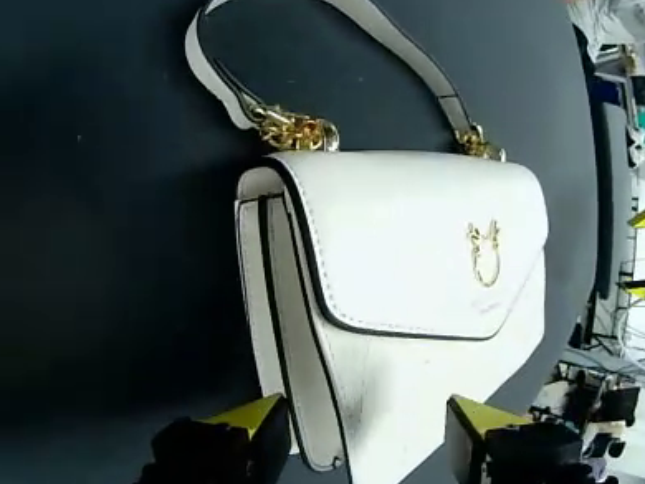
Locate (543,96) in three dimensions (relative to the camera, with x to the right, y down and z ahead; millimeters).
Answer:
(268, -193, 350)

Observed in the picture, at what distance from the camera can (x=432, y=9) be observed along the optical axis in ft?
0.686

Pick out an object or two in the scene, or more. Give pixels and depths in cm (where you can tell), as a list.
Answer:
- small gold clasp (483, 253): 15.0 cm
- white leather handbag (401, 283): 11.4 cm
- black cloth-covered worktop (38, 215)

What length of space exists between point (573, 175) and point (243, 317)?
539 millimetres

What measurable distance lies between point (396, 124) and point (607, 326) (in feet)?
17.641

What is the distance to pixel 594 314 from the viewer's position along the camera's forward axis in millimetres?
3801

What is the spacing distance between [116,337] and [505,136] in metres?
0.323

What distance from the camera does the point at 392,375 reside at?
0.375ft

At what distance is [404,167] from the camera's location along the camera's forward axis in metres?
0.130

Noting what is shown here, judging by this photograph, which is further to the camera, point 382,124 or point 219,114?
point 382,124

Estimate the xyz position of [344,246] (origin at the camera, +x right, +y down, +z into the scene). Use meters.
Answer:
(0.007, 0.001, 0.103)

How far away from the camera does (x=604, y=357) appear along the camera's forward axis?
1385mm

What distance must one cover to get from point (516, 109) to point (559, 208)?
186 millimetres

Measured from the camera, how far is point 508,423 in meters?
0.074

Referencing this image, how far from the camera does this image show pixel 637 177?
3.012m

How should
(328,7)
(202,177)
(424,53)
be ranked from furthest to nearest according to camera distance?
1. (424,53)
2. (328,7)
3. (202,177)

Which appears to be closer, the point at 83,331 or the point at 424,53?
the point at 83,331

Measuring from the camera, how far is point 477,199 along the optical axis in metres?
0.153
